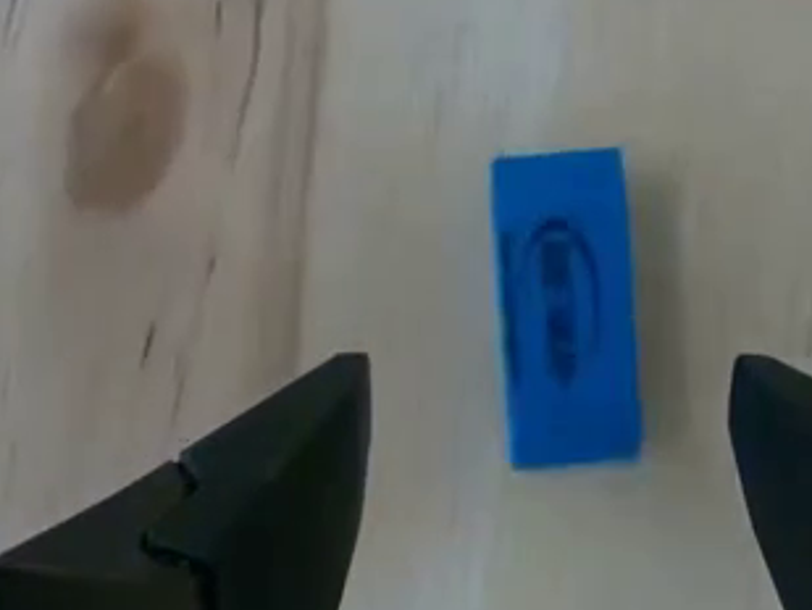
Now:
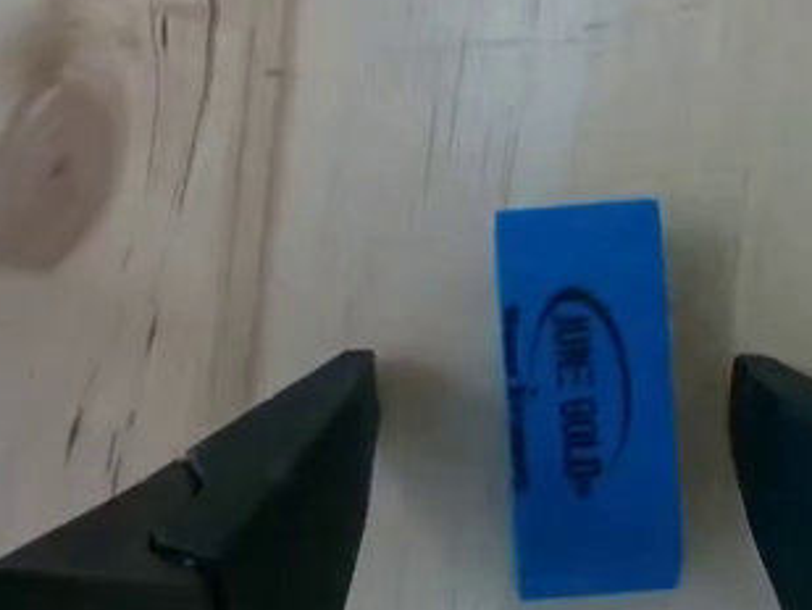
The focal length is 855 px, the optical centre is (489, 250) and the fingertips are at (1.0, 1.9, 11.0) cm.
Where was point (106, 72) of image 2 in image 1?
[170, 52]
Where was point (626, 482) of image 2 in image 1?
[597, 372]
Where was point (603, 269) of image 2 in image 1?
[577, 203]
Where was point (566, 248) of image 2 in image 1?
[548, 187]
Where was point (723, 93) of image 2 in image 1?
[670, 70]
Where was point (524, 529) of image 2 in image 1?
[516, 412]
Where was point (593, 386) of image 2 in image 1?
[571, 295]
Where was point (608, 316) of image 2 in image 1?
[582, 240]
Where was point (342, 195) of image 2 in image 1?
[368, 149]
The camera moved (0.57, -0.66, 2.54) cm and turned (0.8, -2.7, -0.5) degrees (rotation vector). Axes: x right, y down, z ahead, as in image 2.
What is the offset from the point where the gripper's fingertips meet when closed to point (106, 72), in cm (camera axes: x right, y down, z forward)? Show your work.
Match in image 1: (170, 52)
Lens distortion: small
With the camera's turn undone = (170, 52) rotated by (-0.8, 2.7, 0.5) degrees = (218, 65)
Parallax in x = 218 - 106 = 112 px
Pixels from centre = 218 - 489 = -271 px
Depth = (focal length * move right - pixels from centre * move ahead) / parallax = (855 * 0.57 - (-271) * 2.54) / 112 = (487.35 - (-688.34)) / 112 = 1175.69 / 112 = 10.5 cm
Right of the camera = (x - centre x) * depth / focal length = (106 - 489) * 10.5 / 855 = -4.7 cm
Down from the camera = (y - centre y) * depth / focal length = (72 - 250) * 10.5 / 855 = -2.2 cm
Offset = (right, down, depth) - fingertips = (-4.7, -2.2, 10.5) - (1.0, 1.9, 11.0) = (-5.7, -4.1, -0.5) cm
Is that point where the fingertips would close? no
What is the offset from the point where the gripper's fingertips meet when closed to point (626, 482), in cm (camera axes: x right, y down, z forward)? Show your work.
Match in image 1: (597, 372)
Lens distortion: small
With the camera's turn undone = (597, 372) rotated by (-0.8, 2.7, 0.5) degrees = (637, 386)
Parallax in y = 386 - 482 = -96 px
Pixels from centre = 386 - 250 = 136 px
Depth = (focal length * move down - pixels from centre * move ahead) / parallax = (855 * (-0.66) - 136 * 2.54) / (-96) = (-564.3 - 345.44) / (-96) = -909.74 / (-96) = 9.5 cm
Right of the camera = (x - centre x) * depth / focal length = (626 - 489) * 9.5 / 855 = 1.5 cm
Down from the camera = (y - centre y) * depth / focal length = (482 - 250) * 9.5 / 855 = 2.6 cm
Offset = (right, down, depth) - fingertips = (1.5, 2.6, 9.5) - (1.0, 1.9, 11.0) = (0.5, 0.7, -1.5) cm
Is that point where the fingertips would close? yes
